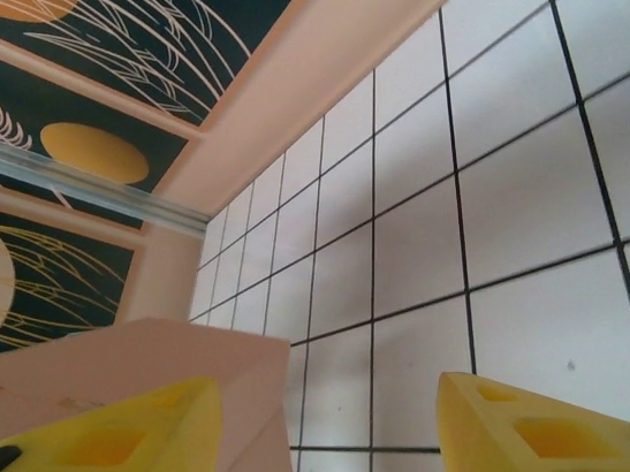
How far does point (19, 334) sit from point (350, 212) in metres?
0.61

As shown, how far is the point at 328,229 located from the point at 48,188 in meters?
0.60

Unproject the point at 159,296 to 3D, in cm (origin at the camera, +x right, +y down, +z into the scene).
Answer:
(-29.8, 11.6, 87.2)

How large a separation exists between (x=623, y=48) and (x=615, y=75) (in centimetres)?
1.7

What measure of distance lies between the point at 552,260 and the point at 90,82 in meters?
0.63

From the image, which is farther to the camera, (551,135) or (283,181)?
(283,181)

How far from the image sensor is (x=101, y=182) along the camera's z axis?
85.9cm

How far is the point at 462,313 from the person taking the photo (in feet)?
1.02

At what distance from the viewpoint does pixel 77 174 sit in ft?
2.75

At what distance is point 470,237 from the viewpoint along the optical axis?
326mm

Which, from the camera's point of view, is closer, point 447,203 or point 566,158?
point 566,158

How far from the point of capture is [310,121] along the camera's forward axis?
632 millimetres

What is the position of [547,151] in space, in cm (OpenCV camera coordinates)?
(15.1, -5.5, 29.3)

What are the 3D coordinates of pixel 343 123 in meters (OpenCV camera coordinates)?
(0.035, -0.135, 0.546)

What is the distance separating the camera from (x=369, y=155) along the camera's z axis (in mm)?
475

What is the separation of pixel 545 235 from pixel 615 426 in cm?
23.2

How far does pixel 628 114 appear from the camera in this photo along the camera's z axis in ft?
0.84

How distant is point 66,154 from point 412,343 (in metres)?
0.72

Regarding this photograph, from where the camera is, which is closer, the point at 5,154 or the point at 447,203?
the point at 447,203

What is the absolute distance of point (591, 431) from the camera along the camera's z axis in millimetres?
66

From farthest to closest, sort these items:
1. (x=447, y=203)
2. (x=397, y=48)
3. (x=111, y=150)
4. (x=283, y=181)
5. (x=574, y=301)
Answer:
(x=111, y=150)
(x=283, y=181)
(x=397, y=48)
(x=447, y=203)
(x=574, y=301)

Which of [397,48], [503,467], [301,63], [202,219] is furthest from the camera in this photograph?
[202,219]

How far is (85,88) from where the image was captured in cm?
64.6
